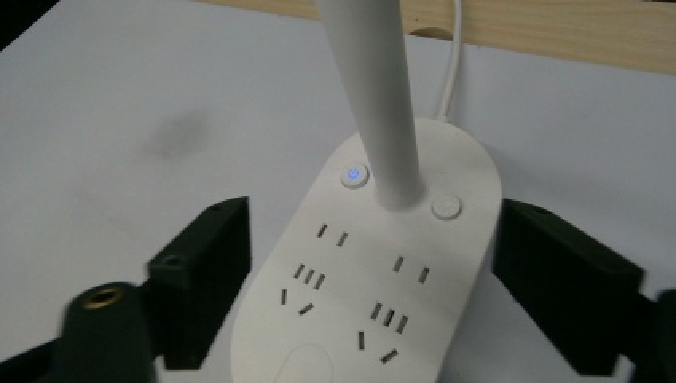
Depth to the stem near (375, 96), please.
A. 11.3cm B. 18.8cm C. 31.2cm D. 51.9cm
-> A
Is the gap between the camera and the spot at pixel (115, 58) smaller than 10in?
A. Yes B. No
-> B
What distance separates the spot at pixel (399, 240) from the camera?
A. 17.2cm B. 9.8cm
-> A
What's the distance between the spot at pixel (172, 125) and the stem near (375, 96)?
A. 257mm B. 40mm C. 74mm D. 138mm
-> A
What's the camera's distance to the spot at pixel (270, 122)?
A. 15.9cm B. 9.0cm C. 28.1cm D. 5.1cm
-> C
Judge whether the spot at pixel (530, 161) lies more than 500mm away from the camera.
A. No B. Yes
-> A
